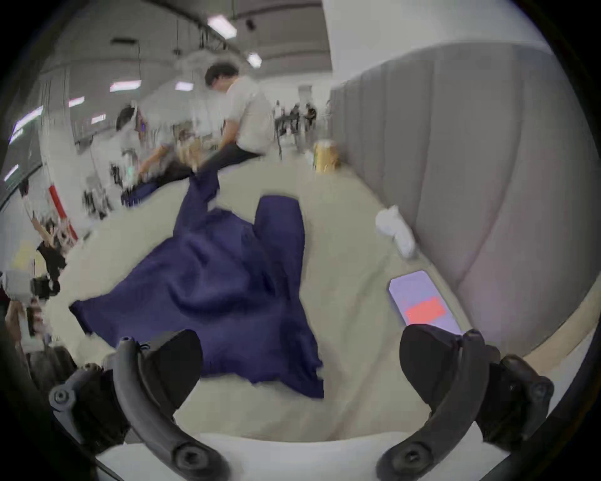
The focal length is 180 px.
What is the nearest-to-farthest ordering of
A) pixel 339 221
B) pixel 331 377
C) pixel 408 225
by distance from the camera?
pixel 331 377 → pixel 408 225 → pixel 339 221

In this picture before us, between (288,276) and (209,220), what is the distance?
28.7 cm

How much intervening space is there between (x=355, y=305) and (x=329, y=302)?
3.9 centimetres

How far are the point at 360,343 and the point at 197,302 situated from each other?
0.247 metres

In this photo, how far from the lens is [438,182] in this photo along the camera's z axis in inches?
8.91

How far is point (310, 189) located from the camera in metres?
0.571

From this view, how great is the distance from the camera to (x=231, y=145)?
1.034 meters

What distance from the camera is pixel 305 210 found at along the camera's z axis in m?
0.467

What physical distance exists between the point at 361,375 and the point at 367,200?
428mm

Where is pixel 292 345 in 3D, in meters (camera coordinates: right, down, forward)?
(-0.010, 0.127, 0.194)

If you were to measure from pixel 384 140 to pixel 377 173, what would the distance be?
0.355ft

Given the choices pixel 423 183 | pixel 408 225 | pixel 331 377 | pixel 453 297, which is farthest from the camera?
pixel 408 225

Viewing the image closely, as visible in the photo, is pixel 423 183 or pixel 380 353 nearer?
pixel 380 353

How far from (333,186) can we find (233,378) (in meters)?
0.566

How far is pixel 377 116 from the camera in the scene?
1.179 ft

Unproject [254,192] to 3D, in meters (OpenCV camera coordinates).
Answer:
(-0.169, -0.176, 0.617)

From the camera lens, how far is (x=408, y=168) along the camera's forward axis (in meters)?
0.303

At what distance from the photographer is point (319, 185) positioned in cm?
58.5

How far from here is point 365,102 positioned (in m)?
0.387

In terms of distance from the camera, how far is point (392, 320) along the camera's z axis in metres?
0.215

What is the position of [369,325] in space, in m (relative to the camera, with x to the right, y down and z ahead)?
(0.096, 0.117, 0.217)

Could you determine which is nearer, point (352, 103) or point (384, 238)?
point (384, 238)

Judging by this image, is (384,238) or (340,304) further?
(384,238)
